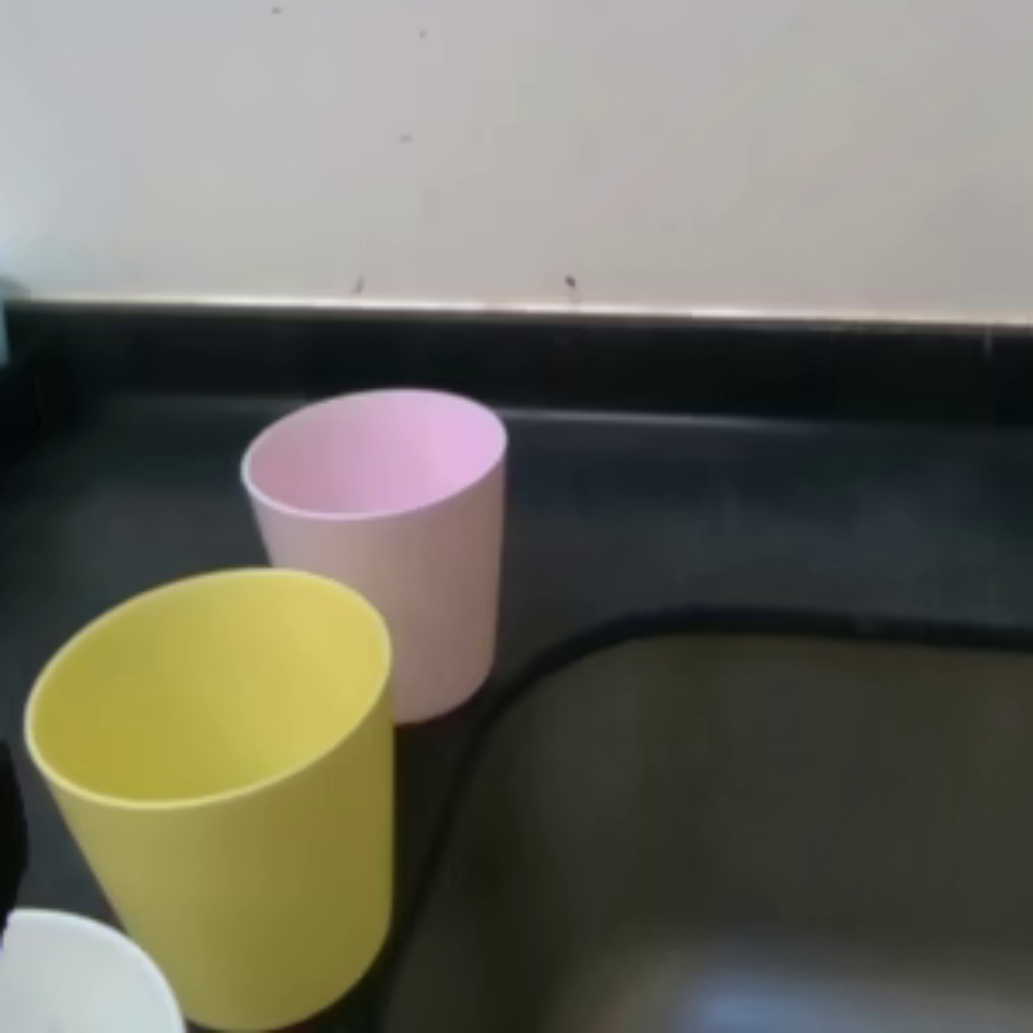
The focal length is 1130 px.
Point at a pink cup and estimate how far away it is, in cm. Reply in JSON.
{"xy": [383, 535], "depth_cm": 29.9}
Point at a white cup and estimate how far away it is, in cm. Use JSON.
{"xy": [67, 976], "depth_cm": 18.1}
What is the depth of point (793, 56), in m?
0.452
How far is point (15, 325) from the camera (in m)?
0.536
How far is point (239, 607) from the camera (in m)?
0.267
